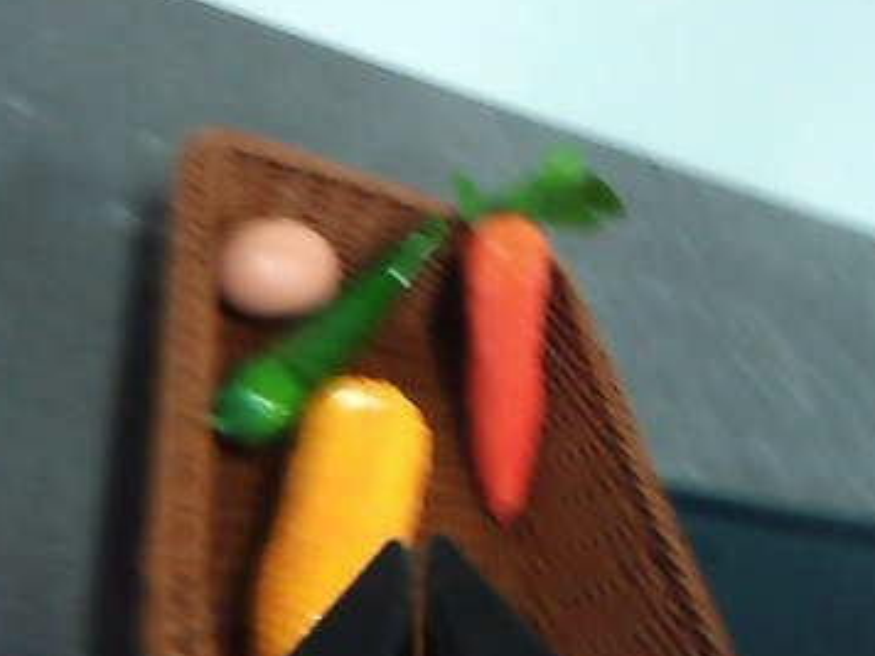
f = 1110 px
Input: Describe the corn's position with the gripper's fingertips as the reference point: three values x, y, z in inches, camera axes x right, y down, z forward.
Output: (-1.1, 1.5, 9.2)
Input: x, y, z in inches of the carrot relative to the camera (x right, y down, z forward)?
Output: (1.5, 0.9, 18.9)
